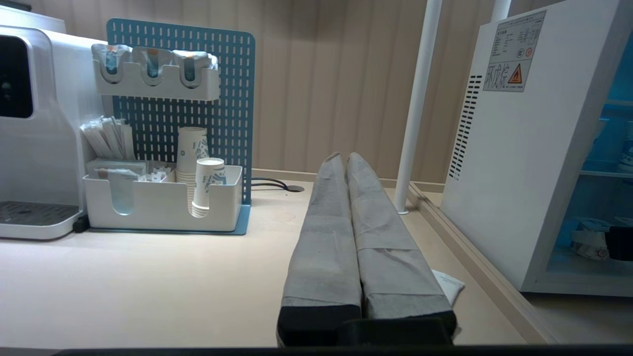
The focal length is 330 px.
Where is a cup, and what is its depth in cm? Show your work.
Location: (209, 169)
Endpoints: (196, 181), (225, 184)
Span in pixels = √((225 - 196)² + (184 - 181)²) = 29 px
Actual span ≈ 5.4 cm
Distance from the camera = focal length · actual span / span in pixels = 330 · 5.4 / 29 = 61.4 cm
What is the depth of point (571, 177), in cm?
46.4
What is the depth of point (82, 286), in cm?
46.7
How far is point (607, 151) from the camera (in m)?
0.636
